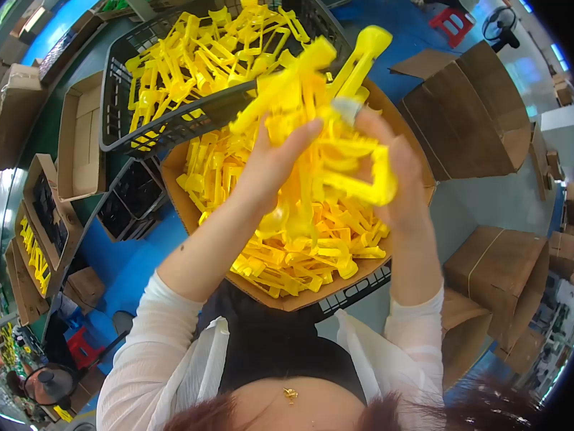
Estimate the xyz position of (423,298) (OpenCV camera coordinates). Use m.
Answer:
(0.210, 0.123, 0.271)

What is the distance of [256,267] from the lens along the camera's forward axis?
53.6 centimetres

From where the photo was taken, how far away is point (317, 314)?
2.085 feet

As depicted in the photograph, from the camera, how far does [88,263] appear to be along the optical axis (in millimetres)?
1078

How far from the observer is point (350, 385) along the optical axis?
0.179 meters

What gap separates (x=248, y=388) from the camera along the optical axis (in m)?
0.169

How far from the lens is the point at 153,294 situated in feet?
0.760

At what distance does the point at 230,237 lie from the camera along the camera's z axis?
22.4cm

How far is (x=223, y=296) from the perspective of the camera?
1.699ft

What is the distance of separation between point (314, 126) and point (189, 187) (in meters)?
0.446

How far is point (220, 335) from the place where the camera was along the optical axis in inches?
9.13

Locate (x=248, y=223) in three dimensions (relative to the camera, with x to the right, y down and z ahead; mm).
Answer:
(-41, 8, 228)

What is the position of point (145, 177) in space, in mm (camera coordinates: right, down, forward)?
(-669, -184, 880)
